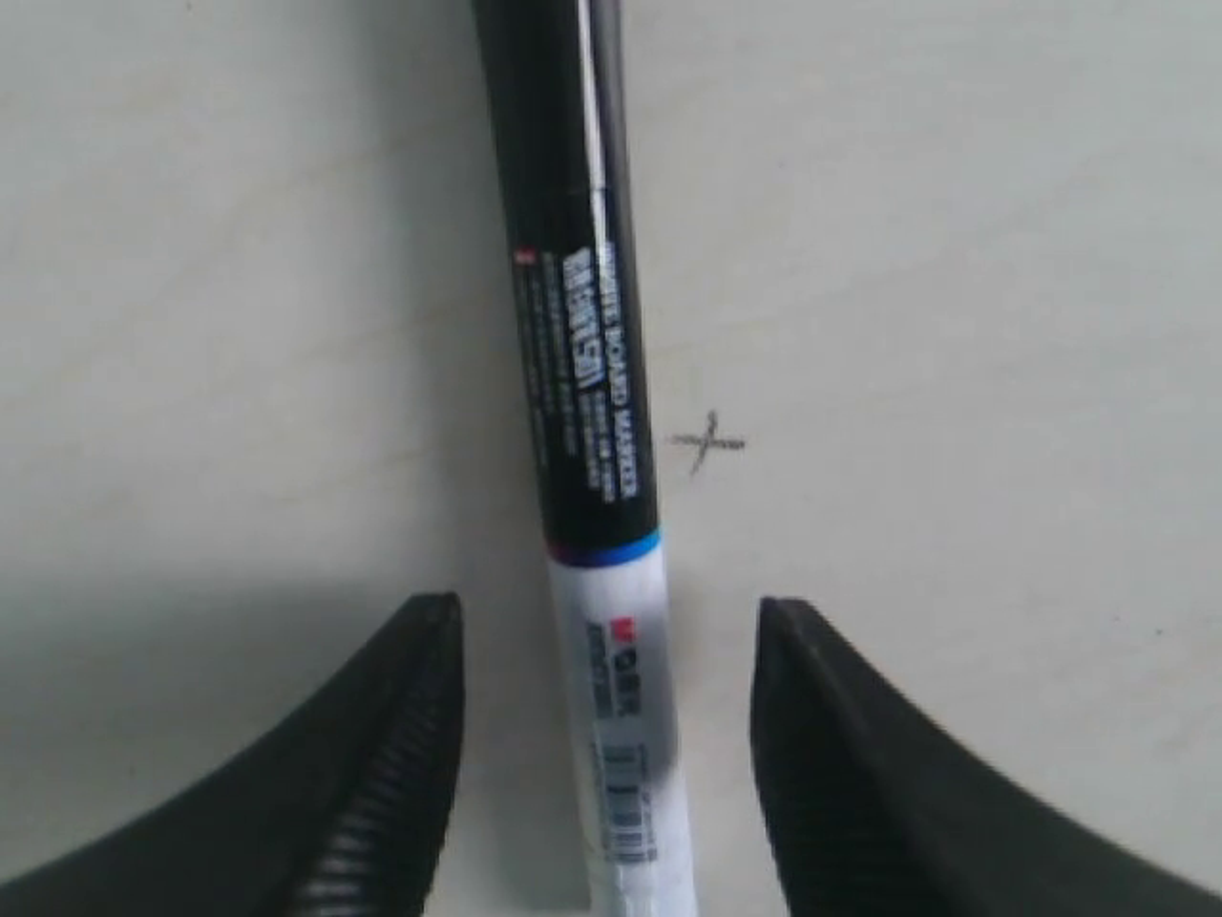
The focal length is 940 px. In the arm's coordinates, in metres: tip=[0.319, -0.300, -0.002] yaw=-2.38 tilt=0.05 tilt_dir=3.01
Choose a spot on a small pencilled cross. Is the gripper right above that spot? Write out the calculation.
Small pencilled cross: at (711, 444)
Spot straight below the gripper: (620, 666)
Offset right in the image: about 0.013 m
Offset up in the image: about 0.024 m
Image right, in the arm's axes = (cos(yaw), sin(yaw)) = (cos(-2.38), sin(-2.38)) = (-0.724, -0.690)
Image up, in the arm's axes = (-sin(yaw), cos(yaw)) = (0.690, -0.724)
Move = offset right * image right + offset up * image up = 0.013 * (-0.724, -0.690) + 0.024 * (0.690, -0.724) = (0.007, -0.026) m
Target = tip + move = (0.319, -0.300) + (0.007, -0.026) = (0.326, -0.326) m
Distance to move = sqrt(0.007^2 + (-0.026)^2) = 0.027 m
Lined up (within 0.02 m)? 0.027 >= 0.02, so no
